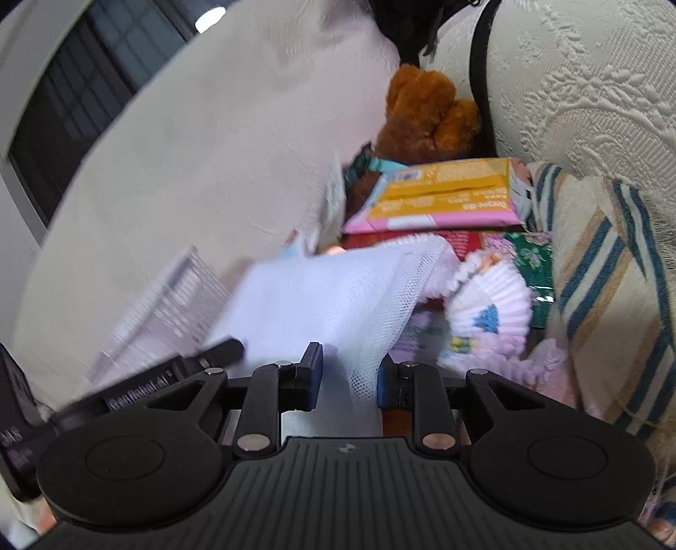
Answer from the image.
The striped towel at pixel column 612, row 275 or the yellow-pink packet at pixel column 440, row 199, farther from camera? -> The yellow-pink packet is the farther one.
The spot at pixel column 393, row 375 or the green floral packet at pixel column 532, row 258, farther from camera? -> The green floral packet at pixel column 532, row 258 is the farther one.
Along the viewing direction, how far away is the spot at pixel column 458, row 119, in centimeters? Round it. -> Around 27 centimeters.
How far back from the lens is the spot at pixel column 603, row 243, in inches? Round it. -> Depth: 5 inches.
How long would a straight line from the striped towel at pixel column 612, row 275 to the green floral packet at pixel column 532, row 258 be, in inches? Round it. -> Roughly 2 inches.
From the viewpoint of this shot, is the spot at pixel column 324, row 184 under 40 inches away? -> Yes.
